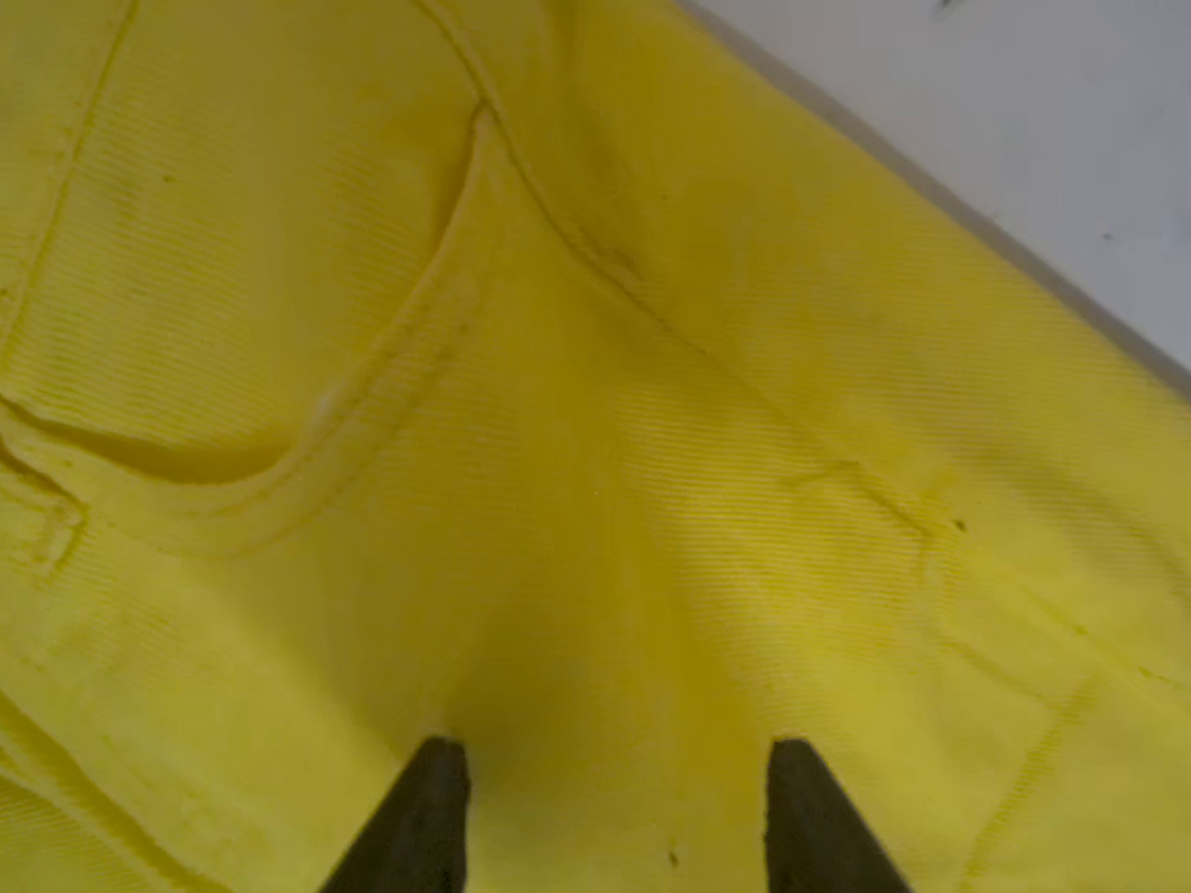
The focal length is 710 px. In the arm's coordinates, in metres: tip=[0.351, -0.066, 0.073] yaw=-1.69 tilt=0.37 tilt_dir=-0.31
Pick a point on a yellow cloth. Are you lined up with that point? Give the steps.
Yellow cloth: at (314, 362)
Spot straight below the gripper: (593, 610)
Offset right in the image ≈ -0.047 m
Offset up in the image ≈ 0.051 m
Image right, in the arm's axes = (cos(yaw), sin(yaw)) = (cos(-1.69), sin(-1.69)) = (-0.119, -0.993)
Image up, in the arm's axes = (-sin(yaw), cos(yaw)) = (0.993, -0.119)
Move = offset right × image right + offset up × image up = -0.047 × (-0.119, -0.993) + 0.051 × (0.993, -0.119) = (0.056, 0.041) m
New position = tip + move = (0.351, -0.066) + (0.056, 0.041) = (0.407, -0.025) m
Distance to move = √(0.056² + 0.041²) = 0.069 m
Lined up (within 0.02 m)? 0.069 ≥ 0.02, so no
